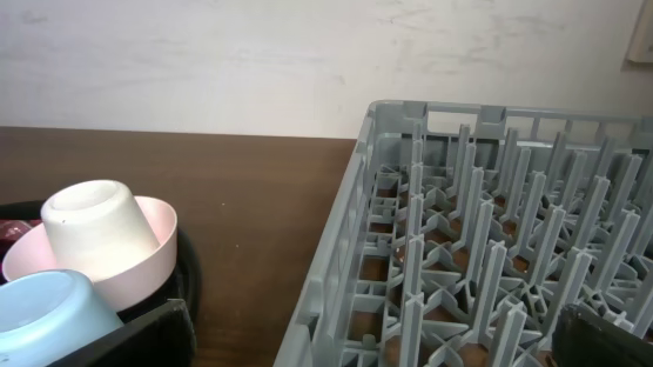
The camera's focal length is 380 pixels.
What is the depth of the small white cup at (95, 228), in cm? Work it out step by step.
True span ≈ 7.7 cm
Endpoints: (74, 185), (118, 273)
Span in pixels = √((118 − 74)² + (273 − 185)²) = 98 px
Distance = focal length × true span ÷ span in pixels = 380 × 7.7 ÷ 98 = 29.9 cm
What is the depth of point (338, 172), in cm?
52.7
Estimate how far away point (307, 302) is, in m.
0.198
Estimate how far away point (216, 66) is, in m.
0.579
